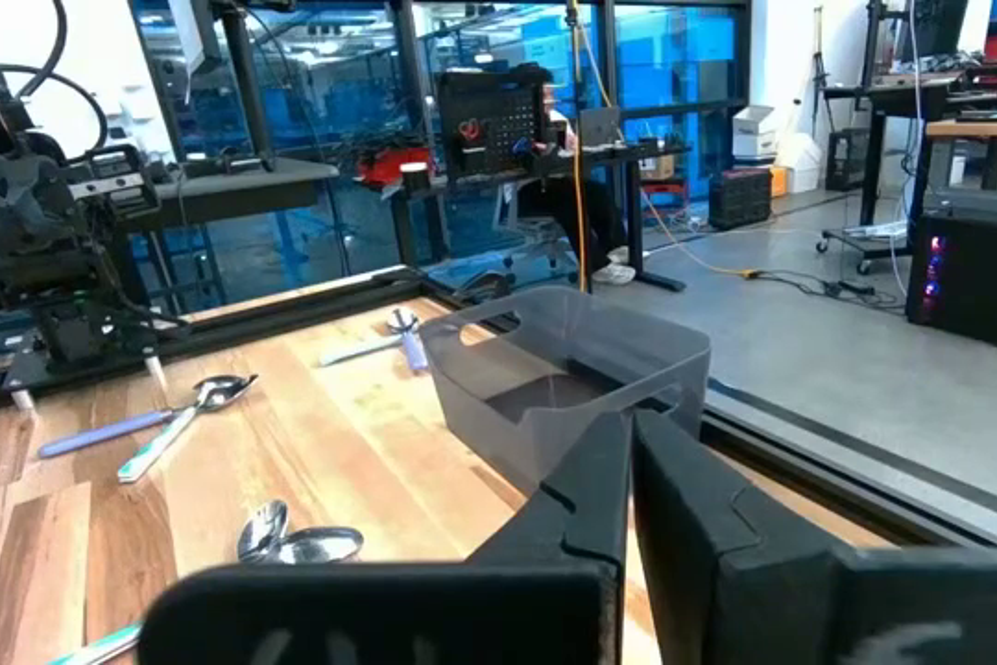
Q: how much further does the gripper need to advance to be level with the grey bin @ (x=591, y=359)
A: 36.9 cm
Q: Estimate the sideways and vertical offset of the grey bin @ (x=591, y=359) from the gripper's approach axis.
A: right 0.5 cm, down 14.3 cm
